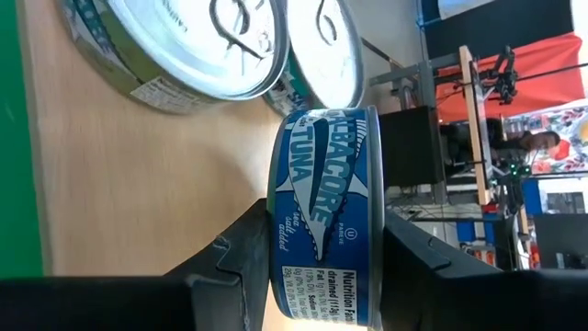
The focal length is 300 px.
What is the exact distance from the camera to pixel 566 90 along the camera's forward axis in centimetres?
339.4

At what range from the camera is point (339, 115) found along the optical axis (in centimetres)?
9.7

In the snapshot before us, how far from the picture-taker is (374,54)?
297.1 cm

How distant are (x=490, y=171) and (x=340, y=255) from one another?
2793mm

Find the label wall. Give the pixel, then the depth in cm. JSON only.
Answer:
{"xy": [323, 216], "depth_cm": 8.4}

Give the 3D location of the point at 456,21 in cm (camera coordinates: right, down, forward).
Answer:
(220.4, -191.2, 400.6)

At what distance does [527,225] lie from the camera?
2624 millimetres

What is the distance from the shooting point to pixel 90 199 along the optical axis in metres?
0.099

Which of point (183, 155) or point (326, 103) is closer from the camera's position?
point (183, 155)

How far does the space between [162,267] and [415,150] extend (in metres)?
2.357

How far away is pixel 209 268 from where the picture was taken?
0.060 metres

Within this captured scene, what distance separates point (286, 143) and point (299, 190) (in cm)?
1.6

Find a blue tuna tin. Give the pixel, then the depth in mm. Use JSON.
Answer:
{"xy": [321, 184], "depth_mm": 86}

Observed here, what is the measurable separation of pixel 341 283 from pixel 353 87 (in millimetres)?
142

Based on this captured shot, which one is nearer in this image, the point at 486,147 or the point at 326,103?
the point at 326,103

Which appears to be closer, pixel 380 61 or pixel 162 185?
pixel 162 185

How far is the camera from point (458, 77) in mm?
2811

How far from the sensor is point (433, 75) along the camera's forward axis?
2733mm

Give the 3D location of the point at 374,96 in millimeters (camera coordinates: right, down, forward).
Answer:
(766, -633, 2814)
